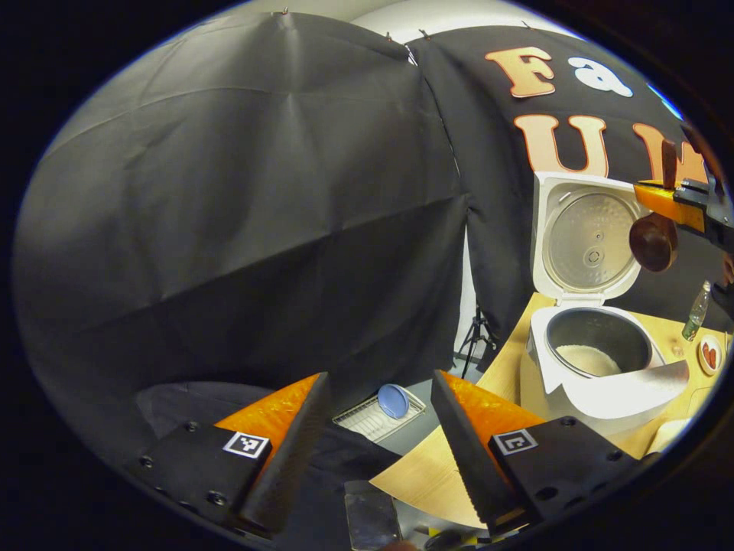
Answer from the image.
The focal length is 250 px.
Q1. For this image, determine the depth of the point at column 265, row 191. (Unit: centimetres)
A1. That's 41.2 cm.

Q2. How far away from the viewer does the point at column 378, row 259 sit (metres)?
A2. It's 0.659 m away.

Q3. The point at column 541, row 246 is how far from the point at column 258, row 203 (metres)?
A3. I get 0.507 m.

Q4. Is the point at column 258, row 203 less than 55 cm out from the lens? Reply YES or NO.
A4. YES

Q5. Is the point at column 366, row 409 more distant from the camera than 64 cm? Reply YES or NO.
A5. YES

